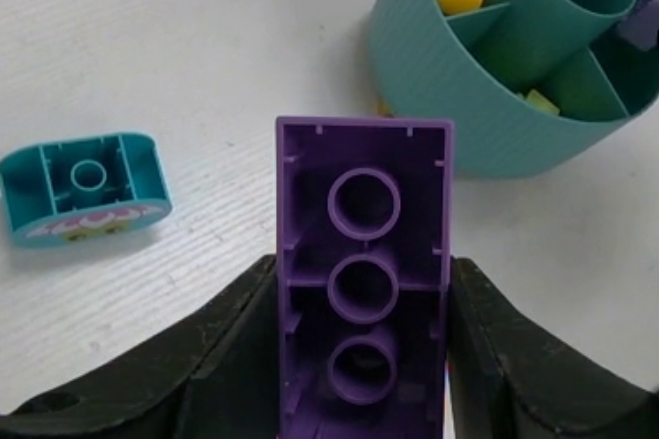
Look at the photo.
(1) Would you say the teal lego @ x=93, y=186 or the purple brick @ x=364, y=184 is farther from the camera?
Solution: The teal lego, it's more distant.
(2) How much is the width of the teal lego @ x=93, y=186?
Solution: 4.1 centimetres, roughly.
